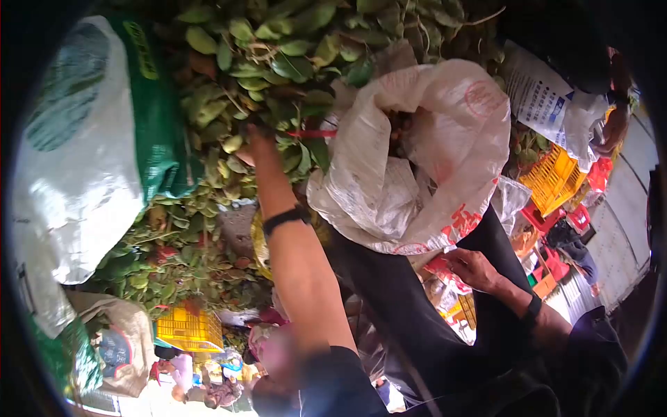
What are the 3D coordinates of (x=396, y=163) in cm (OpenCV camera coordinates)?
(10.5, -10.3, 37.8)

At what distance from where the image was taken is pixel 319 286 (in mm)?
243

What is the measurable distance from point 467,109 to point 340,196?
0.883 feet

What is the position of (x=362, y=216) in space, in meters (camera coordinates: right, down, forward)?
(0.035, -0.004, 0.331)

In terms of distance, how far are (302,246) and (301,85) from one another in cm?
27.6

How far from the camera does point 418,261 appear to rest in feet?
4.32

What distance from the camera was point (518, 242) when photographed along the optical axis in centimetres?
175.2

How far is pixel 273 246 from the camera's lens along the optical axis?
0.25 m

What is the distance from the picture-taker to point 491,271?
0.32 meters

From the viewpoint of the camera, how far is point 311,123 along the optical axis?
408 millimetres

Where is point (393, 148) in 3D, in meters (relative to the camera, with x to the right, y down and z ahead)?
(0.122, -0.157, 0.451)

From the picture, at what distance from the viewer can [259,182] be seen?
317 millimetres

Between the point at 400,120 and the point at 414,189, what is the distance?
0.500 ft

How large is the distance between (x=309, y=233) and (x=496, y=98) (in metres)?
0.36

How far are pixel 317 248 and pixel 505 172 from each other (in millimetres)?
748

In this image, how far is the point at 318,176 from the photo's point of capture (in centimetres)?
42.9

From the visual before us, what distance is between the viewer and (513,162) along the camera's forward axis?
1.828 ft
